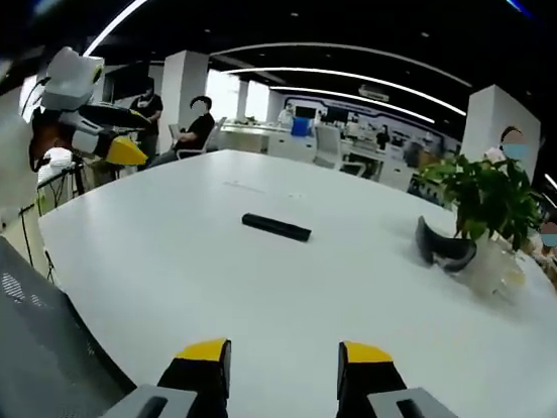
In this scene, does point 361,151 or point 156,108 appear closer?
point 156,108

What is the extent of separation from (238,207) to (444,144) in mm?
5414

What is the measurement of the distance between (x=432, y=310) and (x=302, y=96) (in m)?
5.85

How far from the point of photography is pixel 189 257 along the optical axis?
33.1cm

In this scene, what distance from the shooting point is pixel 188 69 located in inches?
115.05

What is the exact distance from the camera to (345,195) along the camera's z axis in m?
0.74

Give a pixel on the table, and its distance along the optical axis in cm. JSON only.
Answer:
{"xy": [159, 273], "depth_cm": 28.7}

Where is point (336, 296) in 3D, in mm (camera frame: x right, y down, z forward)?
(87, 128, 288)

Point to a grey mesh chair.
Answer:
(28, 353)

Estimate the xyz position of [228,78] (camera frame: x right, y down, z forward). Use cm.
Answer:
(-119.5, -322.1, 437.0)

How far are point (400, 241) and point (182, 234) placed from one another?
1.663 ft

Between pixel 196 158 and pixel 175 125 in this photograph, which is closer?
pixel 196 158

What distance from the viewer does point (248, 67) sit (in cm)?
409.5

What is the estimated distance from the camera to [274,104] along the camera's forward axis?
5.32m

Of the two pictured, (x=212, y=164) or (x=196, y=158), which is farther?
(x=196, y=158)

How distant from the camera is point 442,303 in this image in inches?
10.85

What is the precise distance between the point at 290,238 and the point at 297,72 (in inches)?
208.76

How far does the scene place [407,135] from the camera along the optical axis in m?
4.25

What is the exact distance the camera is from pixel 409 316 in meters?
0.25
